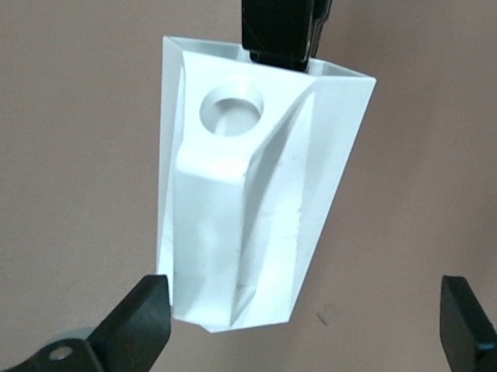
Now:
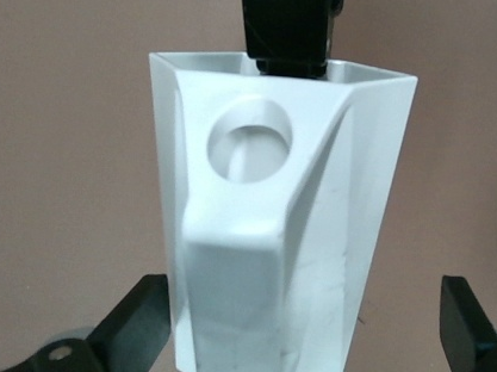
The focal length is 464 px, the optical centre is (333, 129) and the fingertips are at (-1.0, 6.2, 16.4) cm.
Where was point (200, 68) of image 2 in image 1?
[204, 52]
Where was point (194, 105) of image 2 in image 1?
[194, 78]
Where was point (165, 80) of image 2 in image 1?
[173, 58]
